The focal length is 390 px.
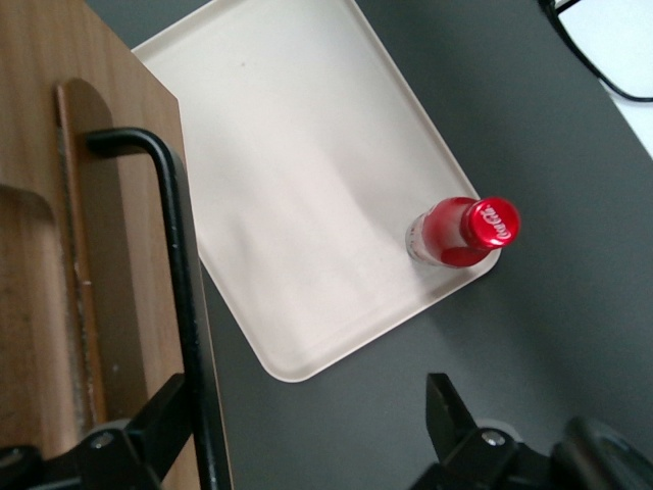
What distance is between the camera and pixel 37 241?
12.7 cm

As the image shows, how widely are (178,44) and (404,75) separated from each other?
245mm

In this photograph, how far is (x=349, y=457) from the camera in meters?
0.399

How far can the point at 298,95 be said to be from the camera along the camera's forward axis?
412 mm

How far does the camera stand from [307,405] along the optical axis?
1.322 ft

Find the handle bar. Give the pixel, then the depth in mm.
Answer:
(179, 255), 137 mm

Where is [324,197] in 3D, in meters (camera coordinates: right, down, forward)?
(-0.006, -0.050, 0.408)

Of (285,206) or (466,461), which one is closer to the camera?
(466,461)

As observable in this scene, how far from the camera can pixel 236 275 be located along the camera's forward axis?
1.344 ft

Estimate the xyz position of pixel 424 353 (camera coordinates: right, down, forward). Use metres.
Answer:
(0.095, 0.110, 0.399)

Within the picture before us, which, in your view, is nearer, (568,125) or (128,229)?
(128,229)

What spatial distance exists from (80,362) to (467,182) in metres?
0.361

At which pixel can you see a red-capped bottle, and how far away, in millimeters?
(465, 230), 225 millimeters

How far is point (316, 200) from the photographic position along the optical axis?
1.341 feet

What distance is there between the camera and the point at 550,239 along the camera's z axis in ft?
1.300

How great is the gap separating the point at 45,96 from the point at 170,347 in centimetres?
11.3

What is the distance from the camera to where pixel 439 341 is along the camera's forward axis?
399 mm

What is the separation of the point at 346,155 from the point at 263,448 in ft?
1.033

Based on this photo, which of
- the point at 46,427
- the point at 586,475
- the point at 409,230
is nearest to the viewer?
the point at 586,475
